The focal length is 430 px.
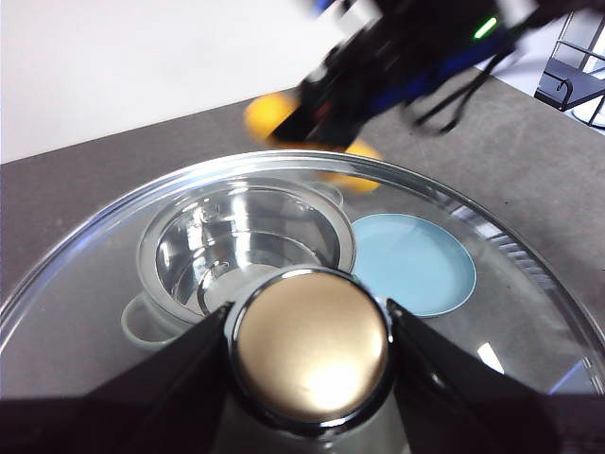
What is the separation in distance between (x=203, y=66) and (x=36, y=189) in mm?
385

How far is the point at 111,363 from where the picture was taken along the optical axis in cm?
50.7

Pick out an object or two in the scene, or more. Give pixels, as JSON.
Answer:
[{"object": "lid", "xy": [510, 284]}]

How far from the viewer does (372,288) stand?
59.0cm

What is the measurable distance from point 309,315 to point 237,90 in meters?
0.918

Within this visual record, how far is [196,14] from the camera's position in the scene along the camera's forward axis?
2.598 ft

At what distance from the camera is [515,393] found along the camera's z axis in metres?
0.077

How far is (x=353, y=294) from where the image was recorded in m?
0.104

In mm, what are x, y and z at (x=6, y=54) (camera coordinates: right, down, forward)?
(-471, -270, 665)

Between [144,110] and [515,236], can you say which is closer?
[515,236]

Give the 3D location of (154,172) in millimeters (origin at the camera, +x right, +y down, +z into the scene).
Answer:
(-273, -97, 758)

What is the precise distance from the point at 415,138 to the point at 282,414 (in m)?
0.841

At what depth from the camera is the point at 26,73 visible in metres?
0.698

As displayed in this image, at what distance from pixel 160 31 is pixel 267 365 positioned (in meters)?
0.823

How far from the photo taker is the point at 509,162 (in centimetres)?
82.7

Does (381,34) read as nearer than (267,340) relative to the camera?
No

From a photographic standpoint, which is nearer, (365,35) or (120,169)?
(365,35)

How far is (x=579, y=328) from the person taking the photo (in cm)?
18.2
